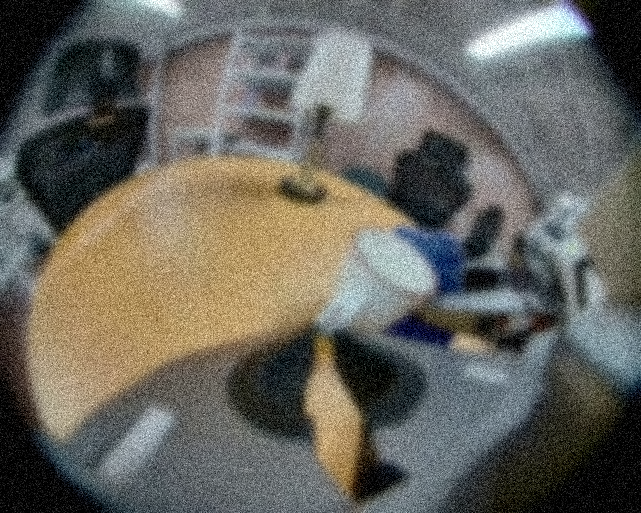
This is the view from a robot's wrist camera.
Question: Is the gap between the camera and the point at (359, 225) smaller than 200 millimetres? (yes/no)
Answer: No

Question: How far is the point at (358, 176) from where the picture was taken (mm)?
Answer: 1046 millimetres

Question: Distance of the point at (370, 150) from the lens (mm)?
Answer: 1817 millimetres

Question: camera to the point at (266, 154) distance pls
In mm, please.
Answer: 1449 millimetres

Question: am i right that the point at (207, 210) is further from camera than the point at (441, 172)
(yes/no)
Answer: No

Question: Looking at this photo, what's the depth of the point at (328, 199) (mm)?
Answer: 421 millimetres

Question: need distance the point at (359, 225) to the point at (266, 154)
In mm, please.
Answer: 1654 millimetres

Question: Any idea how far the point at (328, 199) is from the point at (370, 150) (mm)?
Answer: 1990 millimetres

